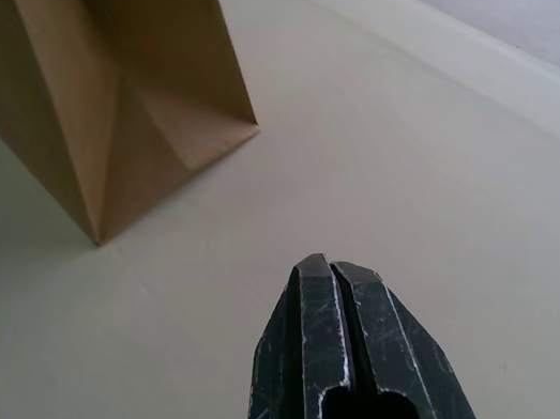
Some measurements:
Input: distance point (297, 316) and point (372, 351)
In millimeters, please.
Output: about 13 millimetres
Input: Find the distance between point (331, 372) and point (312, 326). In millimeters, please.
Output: about 9 millimetres
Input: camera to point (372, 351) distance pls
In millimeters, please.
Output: about 62 millimetres
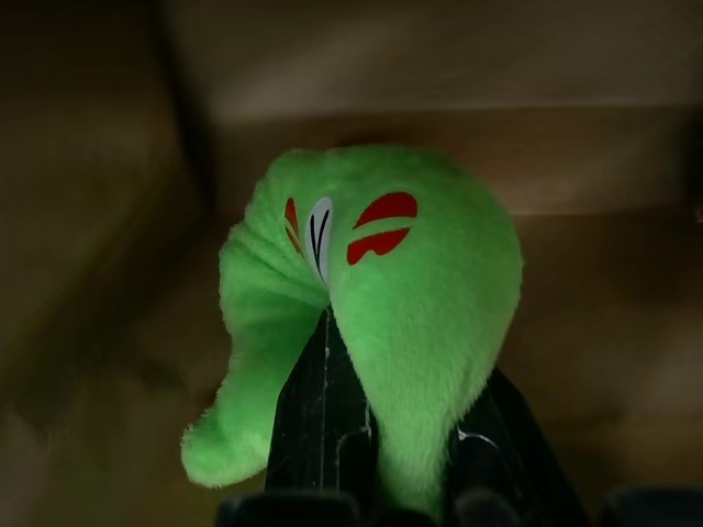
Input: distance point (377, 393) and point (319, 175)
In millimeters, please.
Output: about 54 millimetres
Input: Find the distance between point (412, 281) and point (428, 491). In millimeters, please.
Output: about 29 millimetres
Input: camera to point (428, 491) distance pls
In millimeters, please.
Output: about 60 millimetres
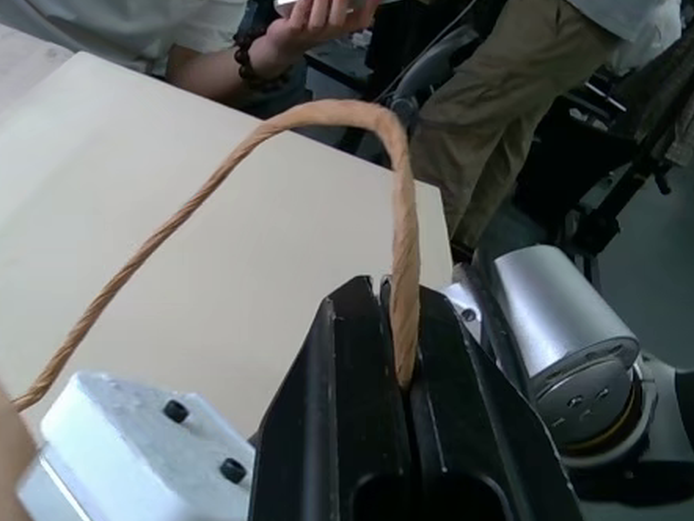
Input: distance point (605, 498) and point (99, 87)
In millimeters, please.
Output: about 483 millimetres
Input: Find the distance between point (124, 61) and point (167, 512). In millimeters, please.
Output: about 801 millimetres
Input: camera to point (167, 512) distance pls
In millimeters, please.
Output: about 109 millimetres
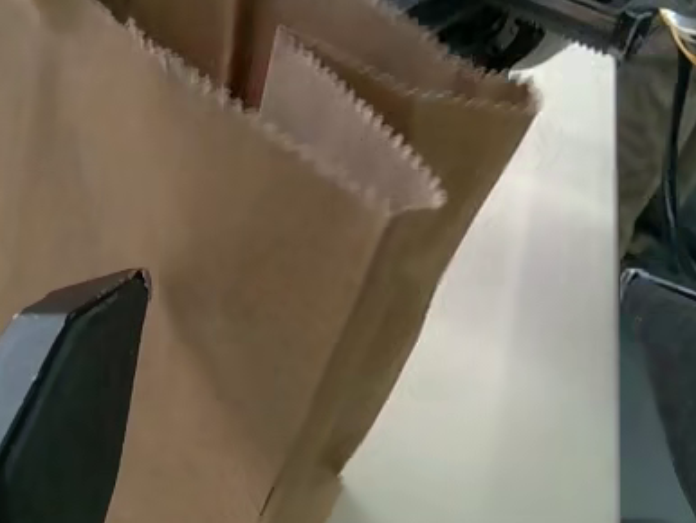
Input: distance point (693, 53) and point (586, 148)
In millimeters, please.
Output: about 76 millimetres
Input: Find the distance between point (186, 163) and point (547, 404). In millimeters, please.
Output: about 205 millimetres
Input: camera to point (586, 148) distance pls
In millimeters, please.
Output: about 401 millimetres
